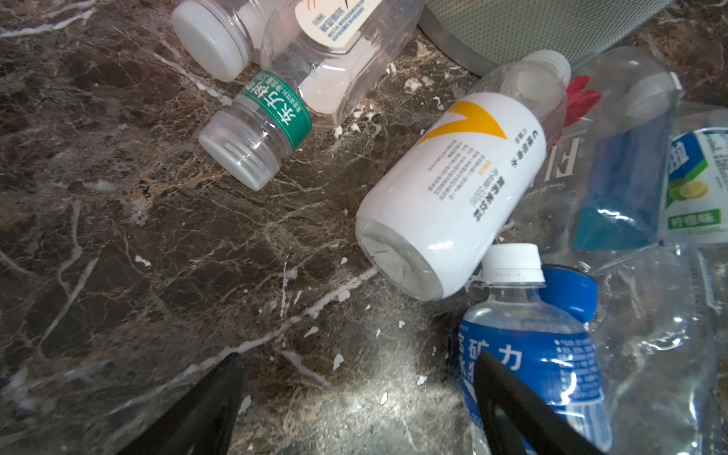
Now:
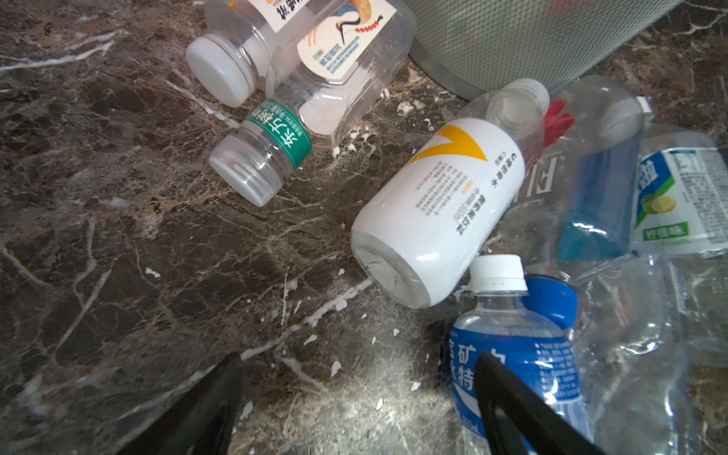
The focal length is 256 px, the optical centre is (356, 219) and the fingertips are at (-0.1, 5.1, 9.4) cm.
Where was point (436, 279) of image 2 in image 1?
[450, 269]
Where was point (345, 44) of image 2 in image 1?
[348, 8]
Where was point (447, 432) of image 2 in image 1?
[455, 427]
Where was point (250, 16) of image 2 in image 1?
out of view
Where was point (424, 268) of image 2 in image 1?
[436, 257]
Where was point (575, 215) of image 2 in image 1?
[600, 201]
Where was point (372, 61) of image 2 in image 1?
[376, 30]
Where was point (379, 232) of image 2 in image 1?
[387, 219]
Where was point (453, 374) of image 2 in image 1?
[462, 368]
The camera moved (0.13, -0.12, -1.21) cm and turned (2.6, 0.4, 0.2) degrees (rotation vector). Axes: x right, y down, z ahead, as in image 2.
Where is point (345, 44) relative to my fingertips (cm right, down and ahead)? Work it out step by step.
Match in image 1: (348, 8)
Lens distortion: small
With the camera's turn undone = (348, 8) rotated by (-2.6, -0.4, -0.2) degrees = (346, 27)
Disparity in y = 27 - 44 = -17 px
Pixels from centre = 27 - 219 = -192 px
Depth = (focal length · move down - pixels from centre · move ahead) / disparity = (256 · (-0.12) - (-192) · (-1.21)) / (-17) = (-30.72 - 232.32) / (-17) = -263.04 / (-17) = 15.5 cm
Right of the camera ≈ -0.7 cm
Down from the camera ≈ -9.9 cm
From the fingertips = (right, down, depth) - fingertips = (-0.7, -9.9, 15.5) - (-0.1, 5.1, 9.4) = (-0.6, -15.0, 6.1) cm
Would closing now pinch that exact spot? no
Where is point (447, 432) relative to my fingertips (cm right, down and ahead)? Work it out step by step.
Match in image 1: (455, 427)
Lens distortion: small
With the camera's turn undone = (455, 427) rotated by (-2.6, -0.4, -0.2) degrees = (458, 446)
Disparity in y = 446 - 432 = 14 px
Pixels from centre = 446 - 219 = 227 px
Depth = (focal length · move down - pixels from centre · move ahead) / disparity = (256 · (-0.12) - 227 · (-1.21)) / 14 = (-30.72 - (-274.67)) / 14 = 243.95 / 14 = 17.4 cm
Right of the camera ≈ 6.3 cm
Down from the camera ≈ 13.5 cm
From the fingertips = (right, down, depth) - fingertips = (6.3, 13.5, 17.4) - (-0.1, 5.1, 9.4) = (6.4, 8.4, 8.0) cm
Would closing now pinch that exact spot? no
